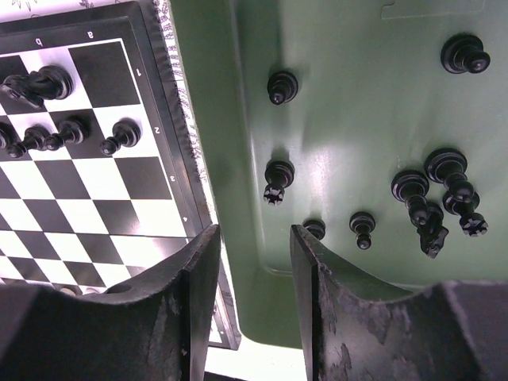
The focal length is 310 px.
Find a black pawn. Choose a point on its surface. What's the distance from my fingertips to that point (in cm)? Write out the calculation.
Where the fingertips would meet: at (253, 234), depth ≈ 14.9 cm
Black pawn: at (125, 130), depth ≈ 17.3 cm
Ahead = object depth − fingertip depth = 17.3 − 14.9 = 2.4 cm
Right of the fingertips ≈ -7.2 cm
Down from the fingertips ≈ -5.5 cm
Total distance = √(ahead² + right² + down²) = √(2.4² + (-7.2)² + (-5.5)²) = 9.4 cm
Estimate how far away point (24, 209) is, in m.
0.24
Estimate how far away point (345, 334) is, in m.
0.06
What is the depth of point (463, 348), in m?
0.03
